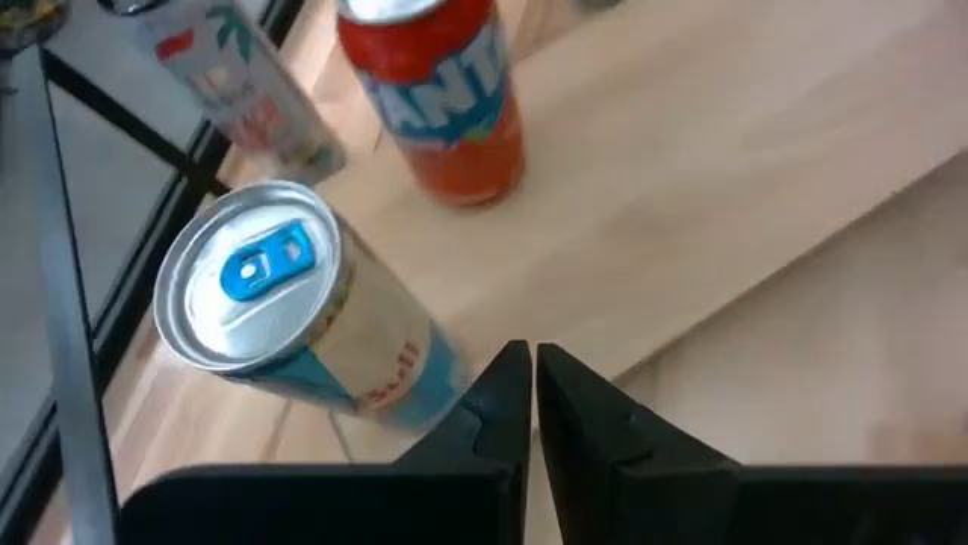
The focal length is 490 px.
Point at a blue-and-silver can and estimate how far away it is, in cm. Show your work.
Location: (288, 312)
Endpoints: (251, 384), (376, 259)
Apparent size = √((376 - 251)² + (384 - 259)²) = 177 px
True size ≈ 4.4 cm
Depth = focal length · true size / apparent size = 490 · 4.4 / 177 = 12.2 cm
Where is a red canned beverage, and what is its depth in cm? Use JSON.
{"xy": [425, 47], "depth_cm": 17.5}
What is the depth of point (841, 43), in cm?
27.3
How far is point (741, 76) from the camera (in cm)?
27.7
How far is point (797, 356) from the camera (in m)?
0.26
